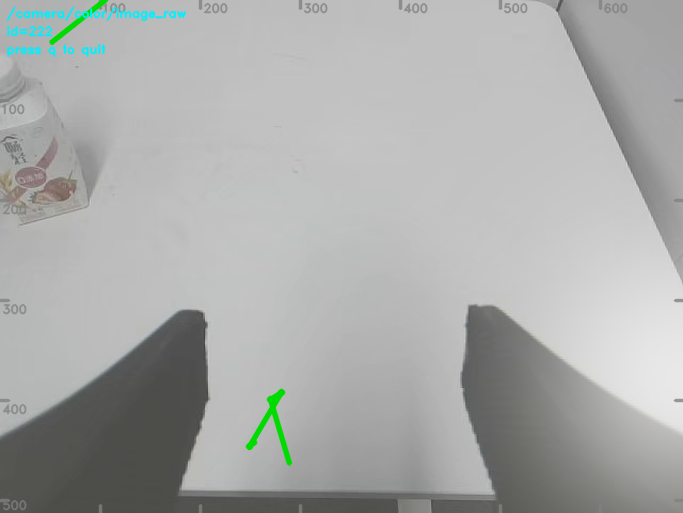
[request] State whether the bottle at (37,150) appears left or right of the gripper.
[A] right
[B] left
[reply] B
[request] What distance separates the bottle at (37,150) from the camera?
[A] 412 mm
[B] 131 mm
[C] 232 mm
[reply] A
